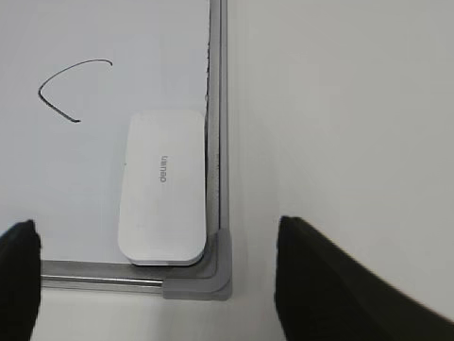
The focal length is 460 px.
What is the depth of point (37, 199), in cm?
37.2
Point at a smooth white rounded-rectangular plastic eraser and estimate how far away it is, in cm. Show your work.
Pixel: (161, 213)
Edge pixels: (123, 187), (205, 187)
Apparent size = 205 - 123 = 82 px
Real size: about 6.0 cm
Distance from the camera = focal length * real size / apparent size = 460 * 6.0 / 82 = 33.7 cm
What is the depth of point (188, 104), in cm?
41.6
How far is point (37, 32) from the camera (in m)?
0.491
